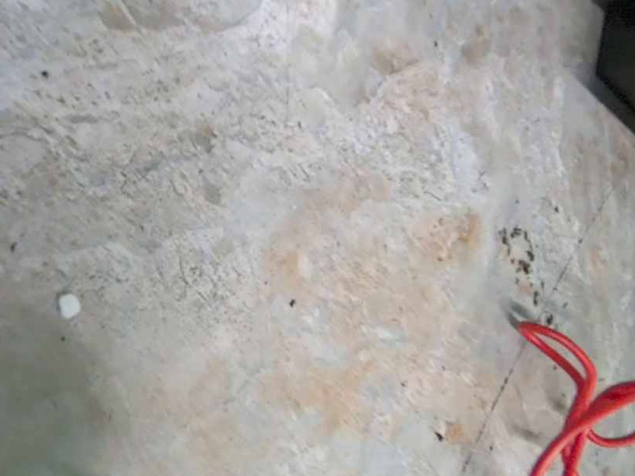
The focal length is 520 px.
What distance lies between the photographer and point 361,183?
0.168 m

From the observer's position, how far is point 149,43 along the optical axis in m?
0.124

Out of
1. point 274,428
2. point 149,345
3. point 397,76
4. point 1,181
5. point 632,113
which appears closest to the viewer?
point 1,181

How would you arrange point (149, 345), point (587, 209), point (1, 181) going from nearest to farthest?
point (1, 181)
point (149, 345)
point (587, 209)

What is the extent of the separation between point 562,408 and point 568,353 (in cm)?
2.0

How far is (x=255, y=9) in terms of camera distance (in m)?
0.146

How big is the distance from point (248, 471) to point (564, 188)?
0.557 ft

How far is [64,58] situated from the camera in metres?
0.109

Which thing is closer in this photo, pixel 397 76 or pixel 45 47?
pixel 45 47

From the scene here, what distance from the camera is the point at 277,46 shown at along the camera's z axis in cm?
15.1

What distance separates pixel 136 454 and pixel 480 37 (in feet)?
0.584

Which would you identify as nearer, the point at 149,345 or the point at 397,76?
the point at 149,345

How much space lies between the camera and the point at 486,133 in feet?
0.691

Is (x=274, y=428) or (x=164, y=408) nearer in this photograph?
(x=164, y=408)

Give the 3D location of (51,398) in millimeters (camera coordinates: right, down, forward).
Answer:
(-57, 33, 102)

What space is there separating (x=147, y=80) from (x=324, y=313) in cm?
7.7

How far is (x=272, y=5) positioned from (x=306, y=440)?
0.113 metres

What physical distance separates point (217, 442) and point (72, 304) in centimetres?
5.0

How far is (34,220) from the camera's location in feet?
0.336

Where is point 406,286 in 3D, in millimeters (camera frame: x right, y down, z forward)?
(25, 14, 178)

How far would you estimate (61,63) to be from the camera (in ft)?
0.356

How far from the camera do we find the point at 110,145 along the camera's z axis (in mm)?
115

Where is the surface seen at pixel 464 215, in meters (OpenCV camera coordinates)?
(0.046, -0.007, 0.199)
